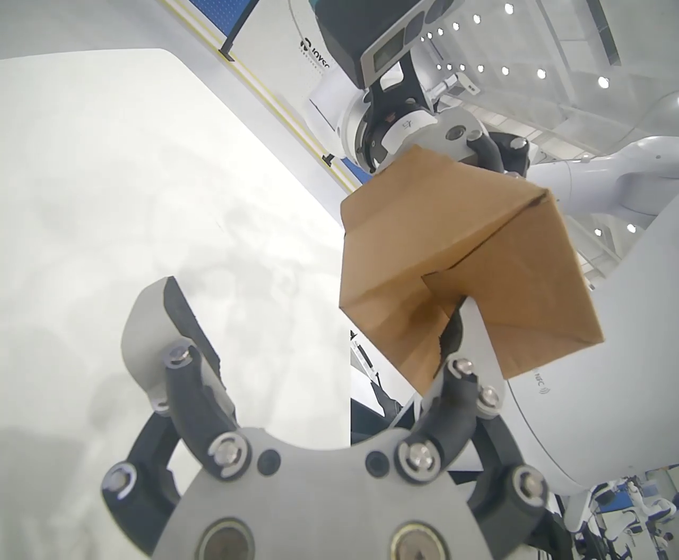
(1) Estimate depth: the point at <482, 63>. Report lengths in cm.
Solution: 498.6 centimeters
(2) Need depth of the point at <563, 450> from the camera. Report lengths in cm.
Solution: 28.5 centimeters
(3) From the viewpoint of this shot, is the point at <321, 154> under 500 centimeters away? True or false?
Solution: True
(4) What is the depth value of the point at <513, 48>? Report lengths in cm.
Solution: 420.7 centimeters
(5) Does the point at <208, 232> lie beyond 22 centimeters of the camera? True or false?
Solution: True
